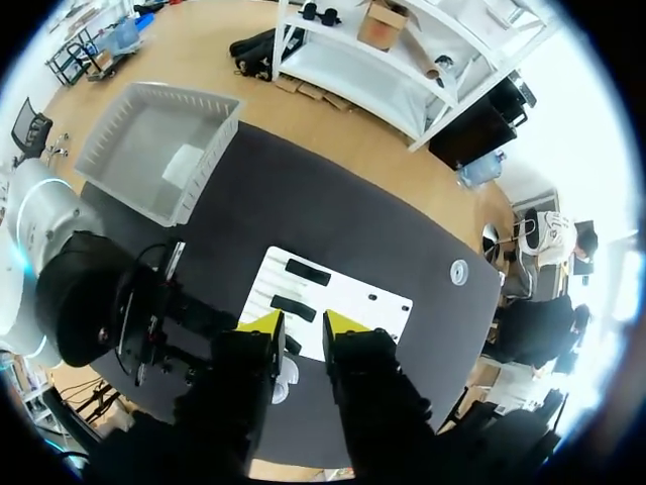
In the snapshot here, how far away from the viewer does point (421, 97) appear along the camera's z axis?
1305 mm

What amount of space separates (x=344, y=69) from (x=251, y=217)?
59.06 inches

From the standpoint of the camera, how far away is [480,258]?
0.449m

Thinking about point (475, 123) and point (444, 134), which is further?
point (444, 134)

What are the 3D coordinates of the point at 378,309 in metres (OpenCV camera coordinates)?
(0.124, 0.136, 0.363)

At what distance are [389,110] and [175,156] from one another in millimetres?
1363

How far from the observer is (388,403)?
5.2cm

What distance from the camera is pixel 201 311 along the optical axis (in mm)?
126

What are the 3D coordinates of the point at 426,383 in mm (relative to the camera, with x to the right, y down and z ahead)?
(281, 357, 368)

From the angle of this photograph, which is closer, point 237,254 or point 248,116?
point 237,254

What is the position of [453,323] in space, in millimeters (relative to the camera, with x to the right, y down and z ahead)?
(348, 214, 402)

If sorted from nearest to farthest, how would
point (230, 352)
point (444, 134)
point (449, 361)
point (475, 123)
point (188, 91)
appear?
1. point (230, 352)
2. point (188, 91)
3. point (449, 361)
4. point (475, 123)
5. point (444, 134)

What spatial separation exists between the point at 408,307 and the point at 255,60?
164.2cm

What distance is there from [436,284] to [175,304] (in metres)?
0.471

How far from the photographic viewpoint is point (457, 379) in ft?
1.274

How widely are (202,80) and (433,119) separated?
1830 millimetres

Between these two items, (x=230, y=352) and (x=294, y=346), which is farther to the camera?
(x=294, y=346)

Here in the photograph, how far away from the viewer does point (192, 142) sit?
0.348 meters

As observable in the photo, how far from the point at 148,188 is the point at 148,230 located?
0.086 metres

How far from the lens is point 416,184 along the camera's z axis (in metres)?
1.321

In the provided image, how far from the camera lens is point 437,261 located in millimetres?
413

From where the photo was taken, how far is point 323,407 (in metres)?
0.320

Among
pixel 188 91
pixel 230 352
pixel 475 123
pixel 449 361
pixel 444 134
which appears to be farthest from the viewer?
pixel 444 134
